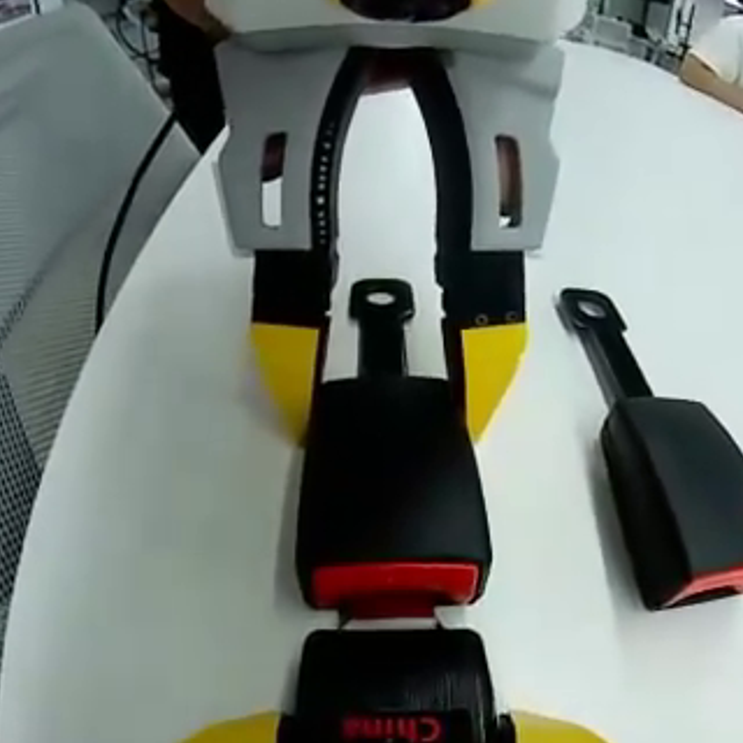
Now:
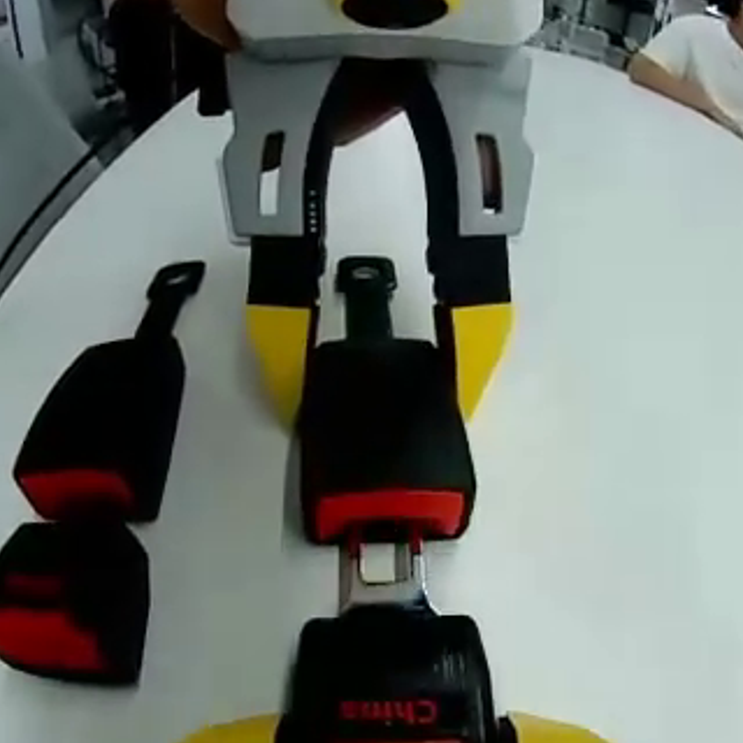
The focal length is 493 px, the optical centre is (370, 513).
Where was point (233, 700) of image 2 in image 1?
out of view
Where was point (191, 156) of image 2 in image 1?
hidden
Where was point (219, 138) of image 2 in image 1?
hidden
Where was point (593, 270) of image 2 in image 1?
out of view
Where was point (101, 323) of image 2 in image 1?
hidden
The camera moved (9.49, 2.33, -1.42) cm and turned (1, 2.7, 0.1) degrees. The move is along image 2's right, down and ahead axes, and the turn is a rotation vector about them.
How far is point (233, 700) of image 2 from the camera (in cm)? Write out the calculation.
Same point in image 1: out of view, so can't triangulate
Depth by eye ≈ 13.1 cm
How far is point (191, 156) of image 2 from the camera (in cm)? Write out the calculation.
Same point in image 1: hidden, so can't triangulate
Depth by eye ≈ 32.9 cm
